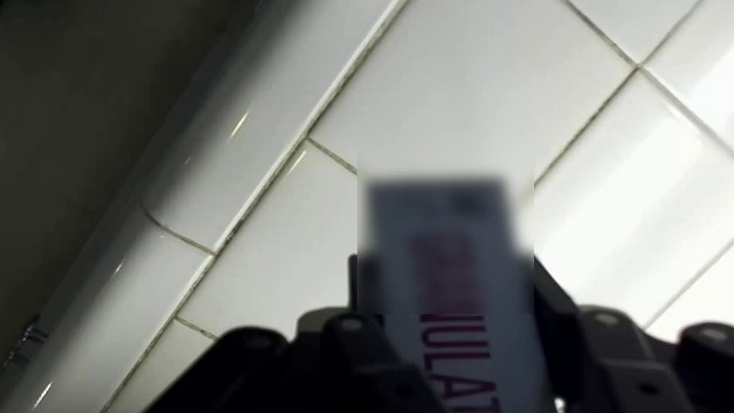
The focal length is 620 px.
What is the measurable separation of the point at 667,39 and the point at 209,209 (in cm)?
21.3

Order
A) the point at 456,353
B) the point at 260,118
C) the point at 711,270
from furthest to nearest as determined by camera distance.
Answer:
1. the point at 711,270
2. the point at 260,118
3. the point at 456,353

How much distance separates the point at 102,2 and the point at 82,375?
2.964 ft

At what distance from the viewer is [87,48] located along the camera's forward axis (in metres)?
1.066

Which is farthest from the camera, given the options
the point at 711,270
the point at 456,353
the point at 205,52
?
the point at 205,52

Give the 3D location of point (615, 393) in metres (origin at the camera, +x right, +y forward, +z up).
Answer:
(0.038, 0.098, -0.029)

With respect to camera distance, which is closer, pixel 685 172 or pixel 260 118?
pixel 260 118

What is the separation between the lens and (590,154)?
296mm

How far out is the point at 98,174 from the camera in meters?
1.163

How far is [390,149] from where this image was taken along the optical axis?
0.921 feet

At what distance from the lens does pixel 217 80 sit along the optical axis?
0.271m

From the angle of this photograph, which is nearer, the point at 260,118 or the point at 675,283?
the point at 260,118

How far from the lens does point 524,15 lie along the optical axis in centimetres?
26.4

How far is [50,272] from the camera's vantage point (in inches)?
48.35

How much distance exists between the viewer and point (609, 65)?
0.916 feet

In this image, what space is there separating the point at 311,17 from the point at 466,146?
0.090m

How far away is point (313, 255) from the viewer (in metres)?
0.297

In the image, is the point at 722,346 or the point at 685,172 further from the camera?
the point at 685,172

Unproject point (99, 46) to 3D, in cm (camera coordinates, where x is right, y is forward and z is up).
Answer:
(-46.8, 106.8, 27.9)

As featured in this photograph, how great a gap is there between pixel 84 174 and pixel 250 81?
1026mm

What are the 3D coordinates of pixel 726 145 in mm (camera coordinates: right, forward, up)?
(168, 305, 29)

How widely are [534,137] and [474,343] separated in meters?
0.168

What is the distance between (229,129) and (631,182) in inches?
7.50
